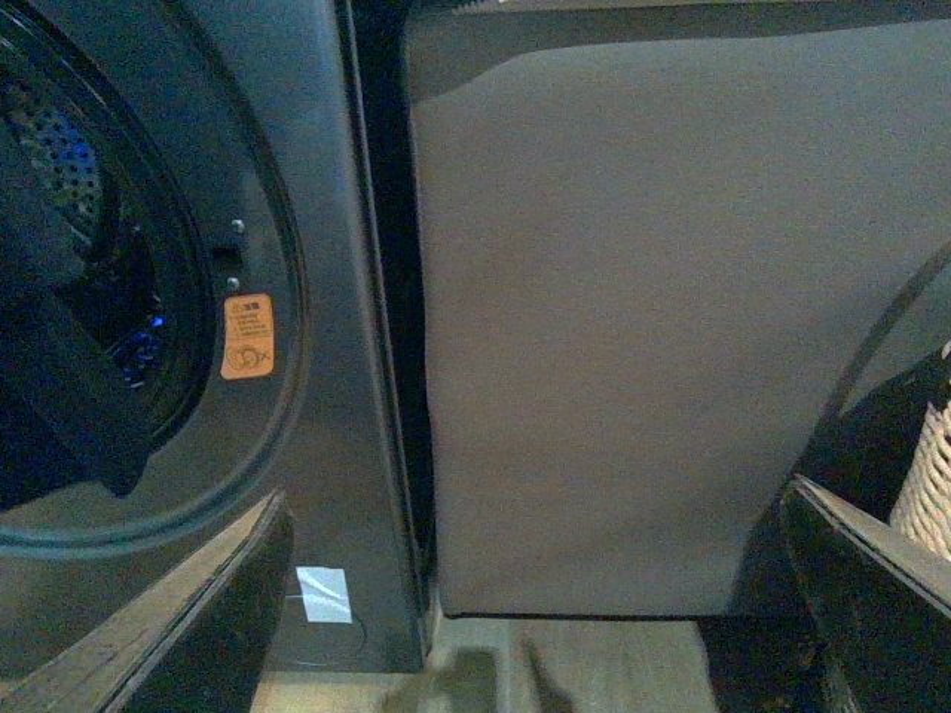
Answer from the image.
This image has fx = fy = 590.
* **the orange sticker distance from fingertips (meters):** 0.349
* **Euclidean distance to the washing machine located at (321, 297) from fingertips (meters):** 0.312
